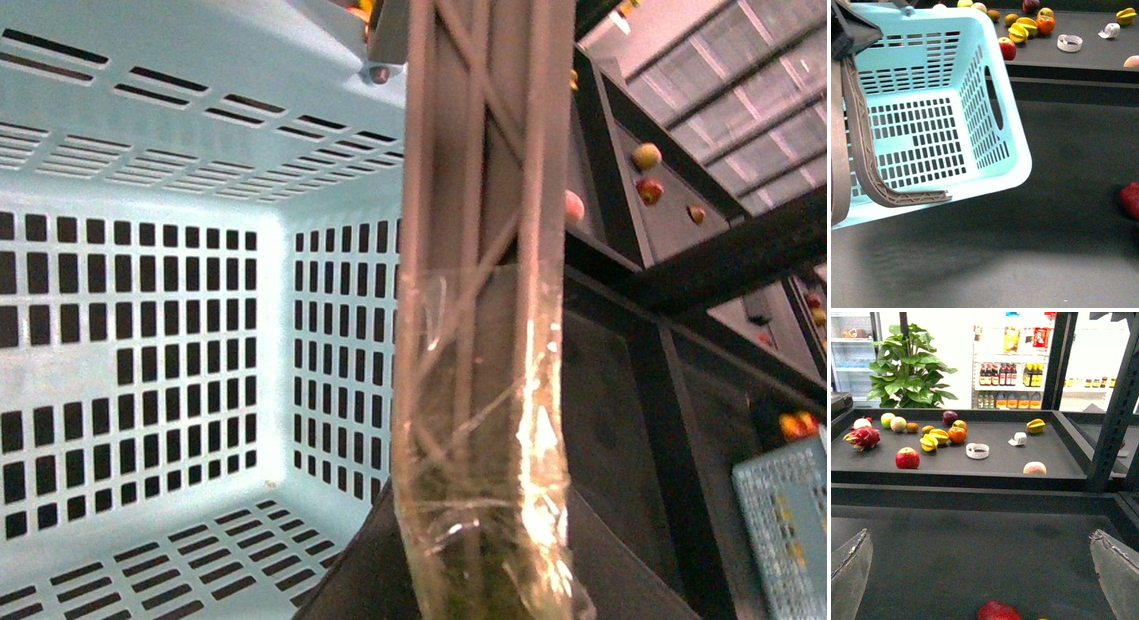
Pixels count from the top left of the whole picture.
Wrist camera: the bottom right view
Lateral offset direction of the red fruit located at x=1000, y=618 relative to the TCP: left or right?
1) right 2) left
1
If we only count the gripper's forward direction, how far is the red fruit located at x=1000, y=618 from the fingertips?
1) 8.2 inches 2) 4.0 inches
1
